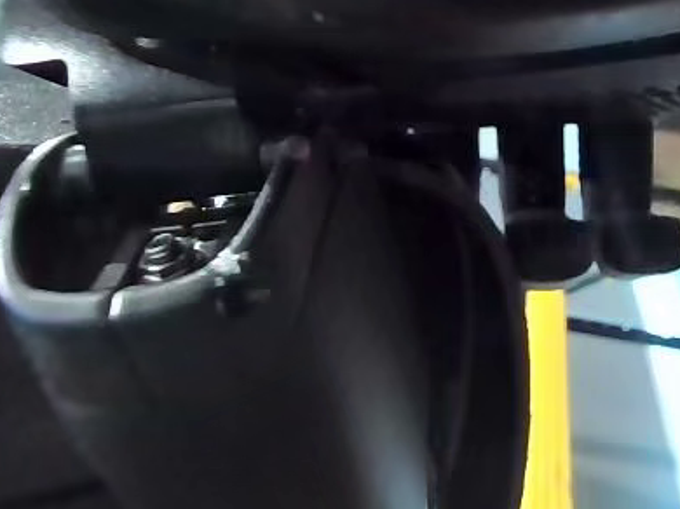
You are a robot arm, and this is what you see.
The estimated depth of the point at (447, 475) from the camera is 102 mm.
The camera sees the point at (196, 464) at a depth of 68 mm.
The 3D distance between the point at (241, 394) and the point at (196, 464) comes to 12 mm.
